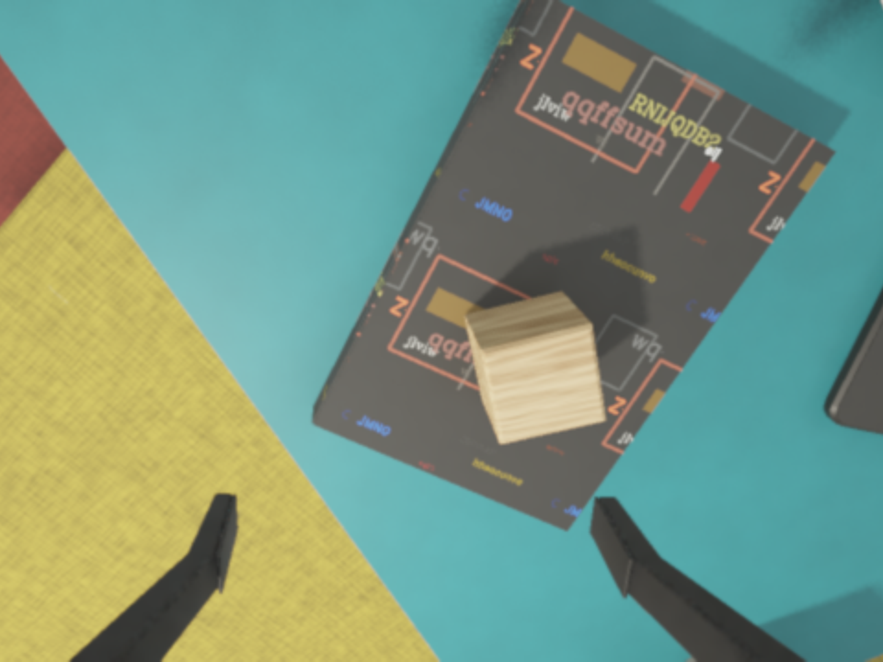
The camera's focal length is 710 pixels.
> For the hand to aim right at the book, up or down according to its camera? Reply in plain English.
Should be up.
> In order to align with the spot at (x=63, y=433), should the arm translate left or right? Reply in plain English.
The spot at (x=63, y=433)? left.
> I want to know how far the block seen at (x=536, y=366) is from the camera. Roughly is fine. Reply in plain English.
10 inches or so.
